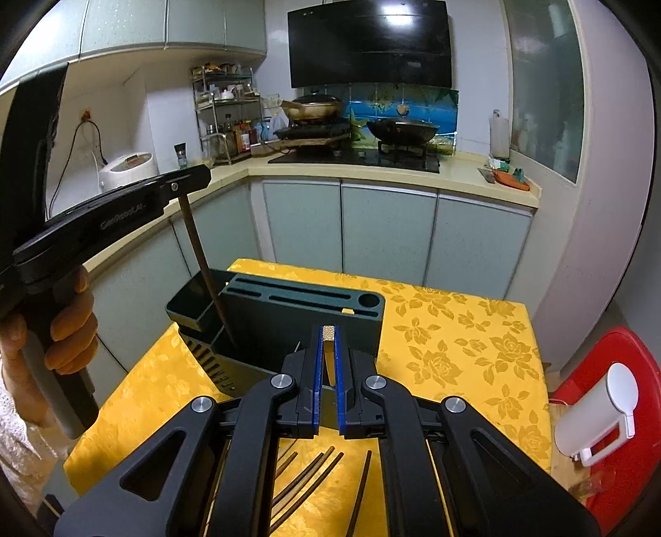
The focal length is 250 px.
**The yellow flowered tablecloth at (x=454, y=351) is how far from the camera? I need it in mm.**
349 mm

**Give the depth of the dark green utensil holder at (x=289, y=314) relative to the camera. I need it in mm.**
225 mm

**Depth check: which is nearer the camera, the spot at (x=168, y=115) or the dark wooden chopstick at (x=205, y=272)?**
the dark wooden chopstick at (x=205, y=272)

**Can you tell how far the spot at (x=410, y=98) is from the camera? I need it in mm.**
1070 mm

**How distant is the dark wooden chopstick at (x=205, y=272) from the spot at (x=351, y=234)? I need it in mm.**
877 mm

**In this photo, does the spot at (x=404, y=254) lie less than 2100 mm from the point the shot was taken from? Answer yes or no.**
yes

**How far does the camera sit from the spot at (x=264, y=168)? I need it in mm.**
1008 mm

